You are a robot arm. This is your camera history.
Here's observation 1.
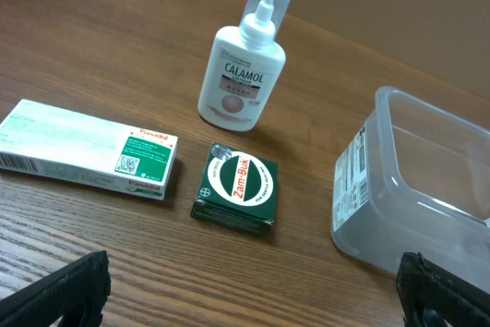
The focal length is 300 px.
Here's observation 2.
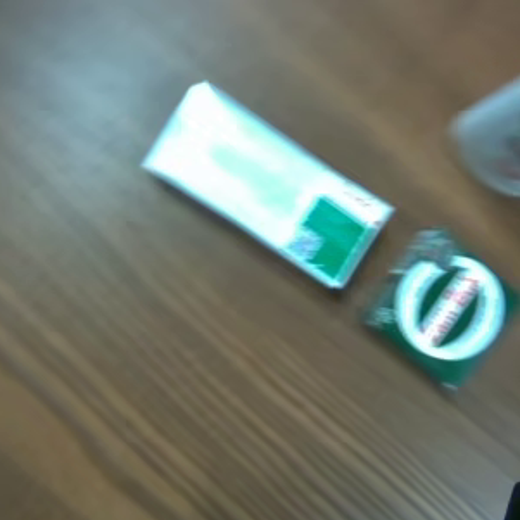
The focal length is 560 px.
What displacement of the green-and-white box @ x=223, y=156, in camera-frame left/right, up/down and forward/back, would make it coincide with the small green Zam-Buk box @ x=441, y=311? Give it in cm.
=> right: 11.6, down: 8.0, forward: 1.0
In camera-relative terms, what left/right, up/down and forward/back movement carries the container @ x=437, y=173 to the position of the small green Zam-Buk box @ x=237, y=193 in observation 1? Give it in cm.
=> left: 20.8, down: 1.2, back: 8.5
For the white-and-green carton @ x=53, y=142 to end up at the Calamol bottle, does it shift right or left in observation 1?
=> right
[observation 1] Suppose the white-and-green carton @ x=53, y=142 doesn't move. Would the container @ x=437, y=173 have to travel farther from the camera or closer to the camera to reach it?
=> closer
